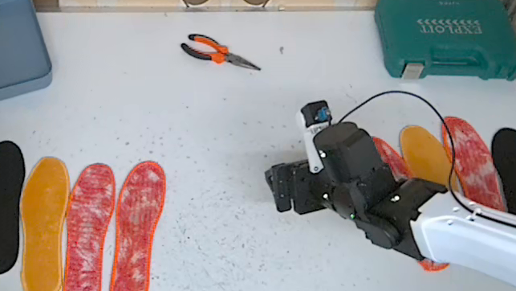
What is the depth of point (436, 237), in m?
0.603
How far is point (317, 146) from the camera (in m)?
0.708
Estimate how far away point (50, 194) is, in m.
0.964
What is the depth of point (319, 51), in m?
1.164
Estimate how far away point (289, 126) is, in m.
1.056
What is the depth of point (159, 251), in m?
0.909
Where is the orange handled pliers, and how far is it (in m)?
(221, 55), 1.143 m
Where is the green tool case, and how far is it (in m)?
(422, 34), 1.129 m
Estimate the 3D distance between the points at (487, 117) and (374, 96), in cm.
43.1
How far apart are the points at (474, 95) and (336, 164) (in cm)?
54.8
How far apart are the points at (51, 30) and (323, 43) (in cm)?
55.9
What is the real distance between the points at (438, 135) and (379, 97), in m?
0.333
